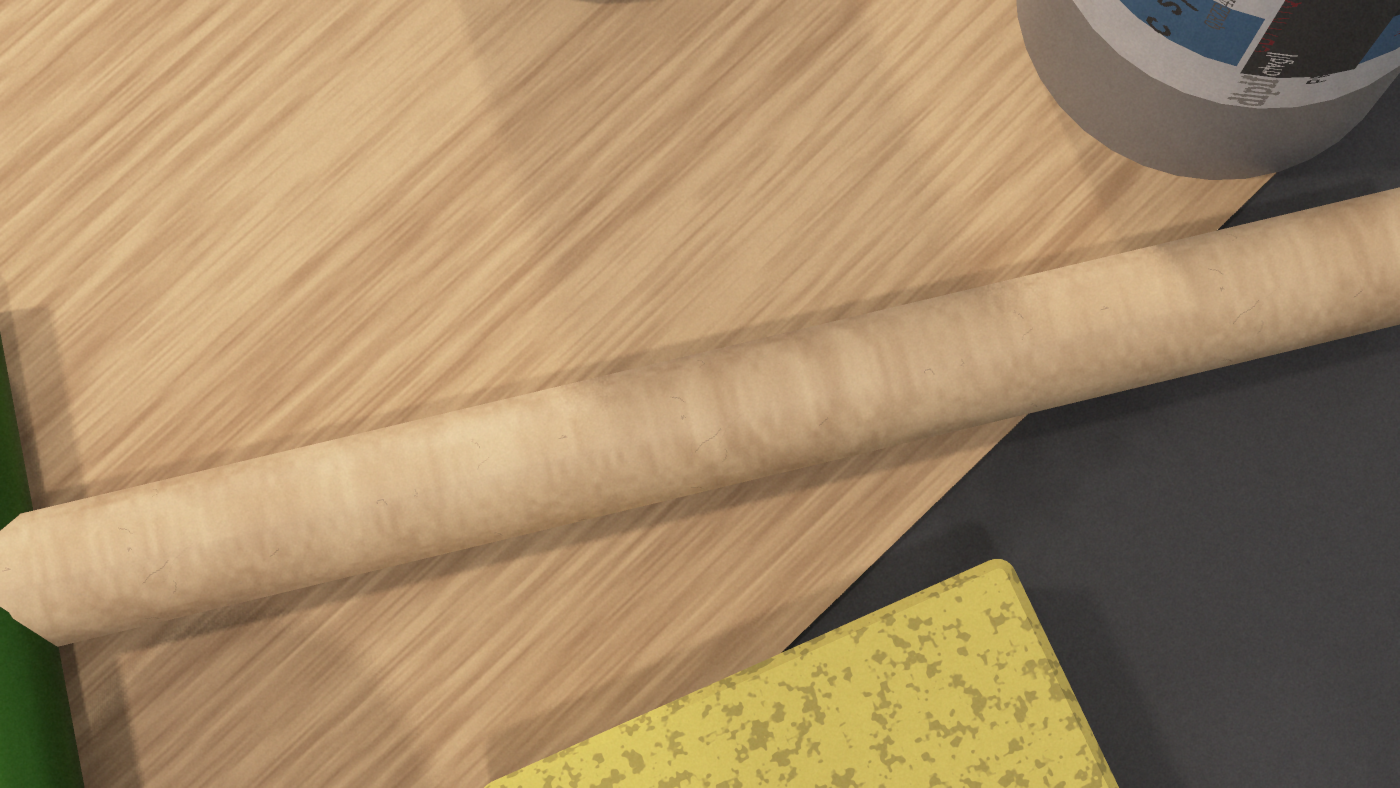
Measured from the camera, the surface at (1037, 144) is 46.4cm away.
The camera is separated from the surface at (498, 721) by 43.9cm.
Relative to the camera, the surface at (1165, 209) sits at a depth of 46.1cm.
